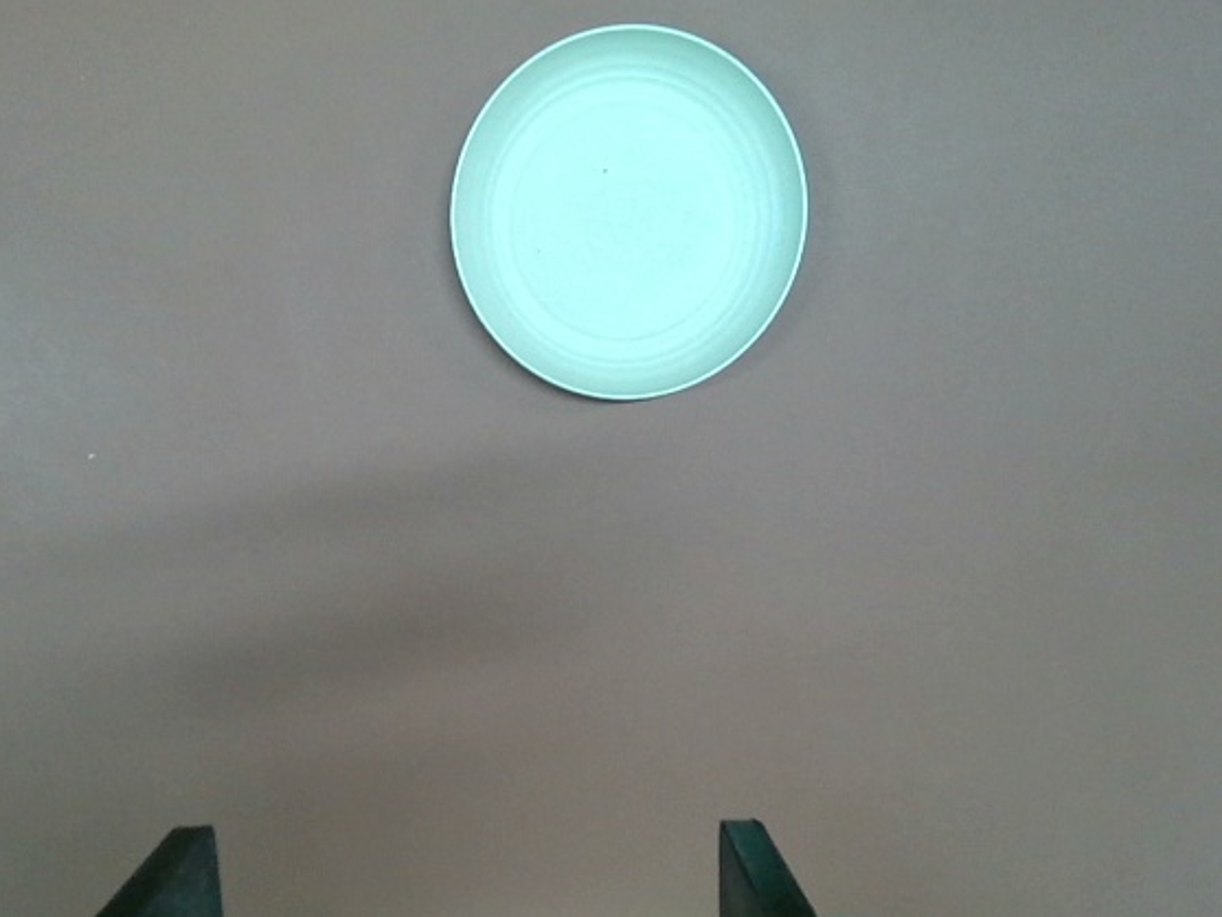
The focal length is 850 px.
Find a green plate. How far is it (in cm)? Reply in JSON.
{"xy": [626, 211], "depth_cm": 55.0}
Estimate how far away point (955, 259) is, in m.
0.56
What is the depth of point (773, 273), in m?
0.55
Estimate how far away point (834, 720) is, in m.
0.63
